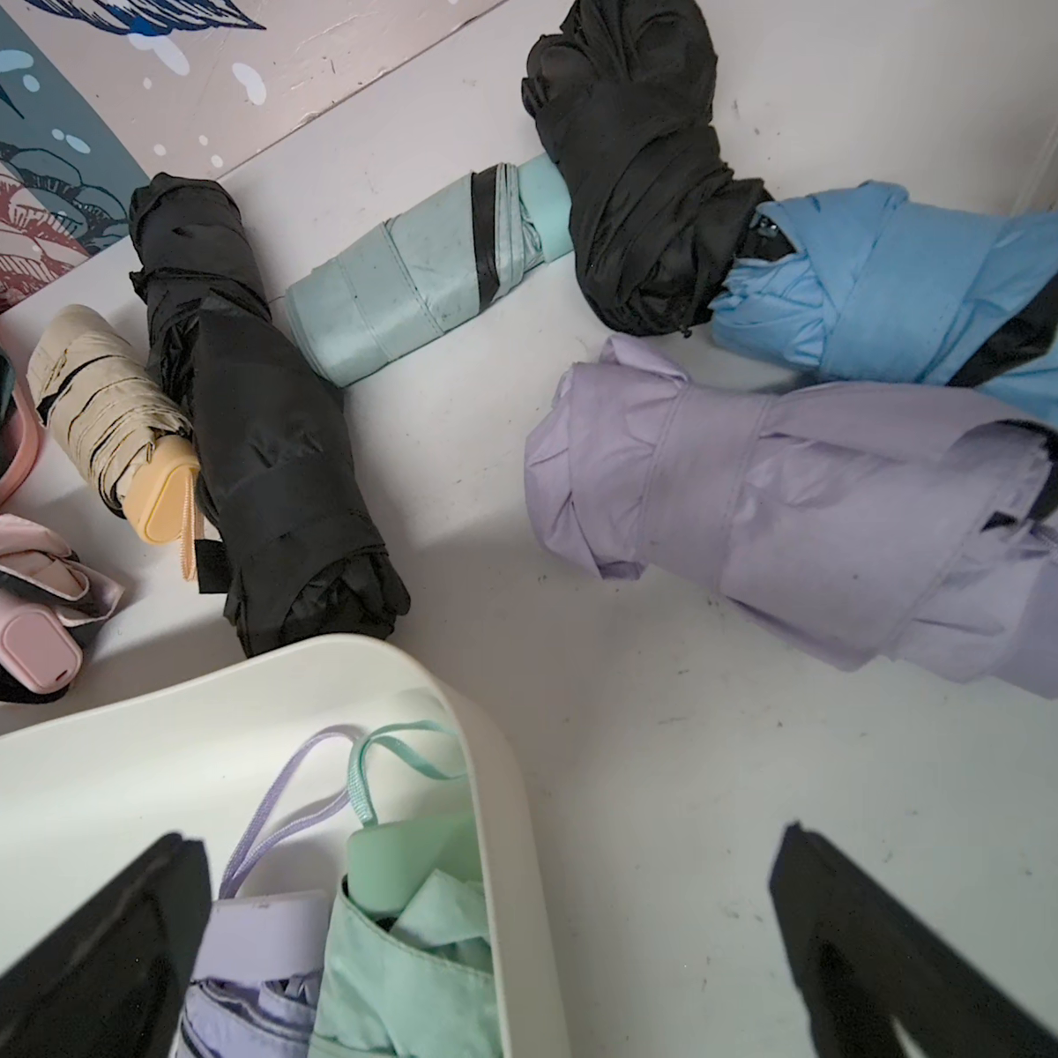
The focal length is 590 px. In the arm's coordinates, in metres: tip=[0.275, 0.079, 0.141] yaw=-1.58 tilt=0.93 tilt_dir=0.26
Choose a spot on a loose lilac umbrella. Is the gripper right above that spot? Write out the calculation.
Loose lilac umbrella: pixel (826, 530)
Where the gripper would land: (612, 835)
Gap right in the image ≈ 0.076 m
Gap up in the image ≈ 0.078 m
Image right, in the arm's axes = (cos(yaw), sin(yaw)) = (cos(-1.58), sin(-1.58)) = (-0.009, -1.000)
Image up, in the arm's axes = (-sin(yaw), cos(yaw)) = (1.000, -0.009)
Move = gap right × image right + gap up × image up = 0.076 × (-0.009, -1.000) + 0.078 × (1.000, -0.009) = (0.077, -0.077) m
New position = tip + move = (0.275, 0.079) + (0.077, -0.077) = (0.352, 0.002) m
Distance to move = √(0.077² + (-0.077)²) = 0.109 m
Lined up (within 0.02 m)? 0.109 ≥ 0.02, so no
